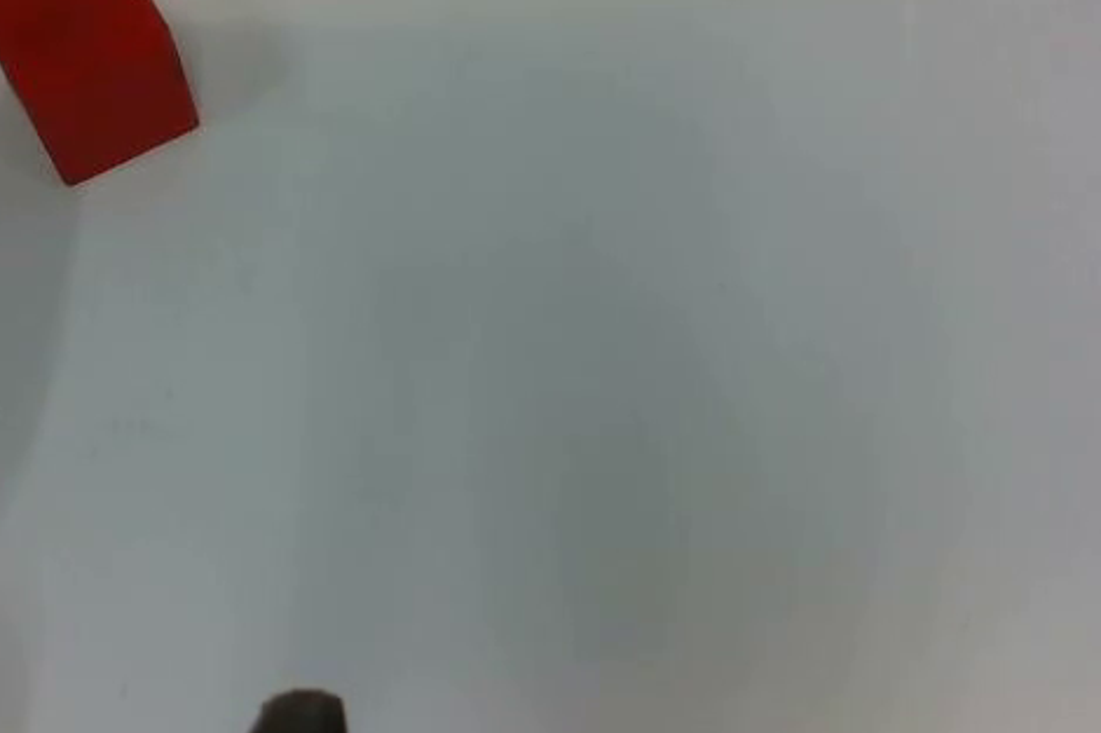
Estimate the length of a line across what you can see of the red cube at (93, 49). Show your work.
True size ≈ 4.8 cm
Edges: (14, 88), (162, 17)
Apparent size = √((162 - 14)² + (88 - 17)²) = 164 px
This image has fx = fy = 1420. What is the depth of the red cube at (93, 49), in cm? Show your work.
Distance = focal length · true size / apparent size = 1420 · 4.8 / 164 = 41.6 cm
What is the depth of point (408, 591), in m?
0.407
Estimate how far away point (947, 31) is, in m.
0.477
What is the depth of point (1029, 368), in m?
0.429
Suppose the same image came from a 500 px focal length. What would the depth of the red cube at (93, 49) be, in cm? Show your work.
Distance = focal length · true size / apparent size = 500 · 4.8 / 164 = 14.6 cm
